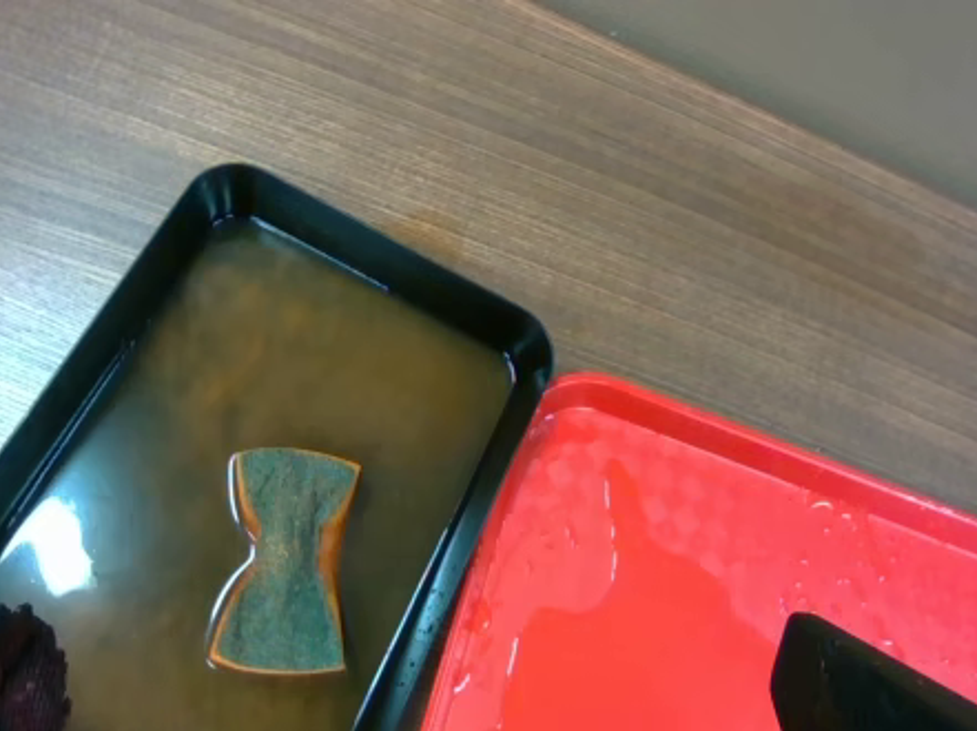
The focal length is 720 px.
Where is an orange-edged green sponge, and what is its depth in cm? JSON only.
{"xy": [282, 561], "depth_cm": 29.4}
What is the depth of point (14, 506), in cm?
30.4
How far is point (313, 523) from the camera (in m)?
0.300
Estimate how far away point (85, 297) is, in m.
0.340
